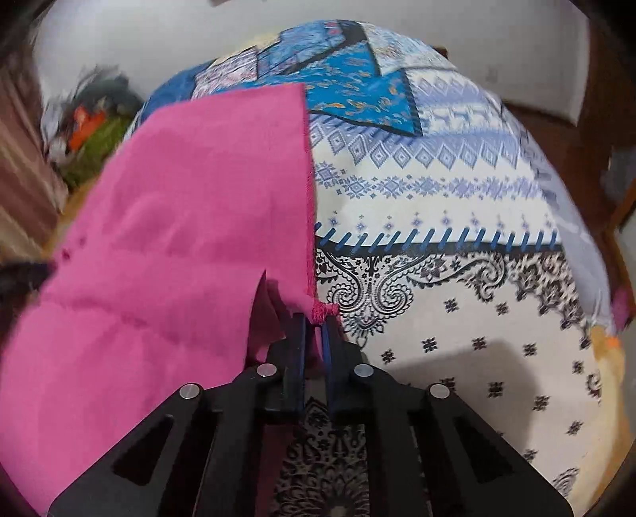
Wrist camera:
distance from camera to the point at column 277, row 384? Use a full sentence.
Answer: The point at column 277, row 384 lies at roughly 7.3cm from the camera.
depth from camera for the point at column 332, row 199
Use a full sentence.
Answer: The z-distance from the camera to the point at column 332, row 199 is 15.2cm.
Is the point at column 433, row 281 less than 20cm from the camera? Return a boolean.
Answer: true
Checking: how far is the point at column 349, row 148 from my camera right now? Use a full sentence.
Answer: In camera coordinates, the point at column 349, row 148 has a depth of 16.6cm.
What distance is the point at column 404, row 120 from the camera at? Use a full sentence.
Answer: From the viewpoint of this photo, the point at column 404, row 120 is 18.5cm away.
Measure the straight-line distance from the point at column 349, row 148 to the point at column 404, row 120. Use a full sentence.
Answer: The direct distance between the point at column 349, row 148 and the point at column 404, row 120 works out to 7.4cm.
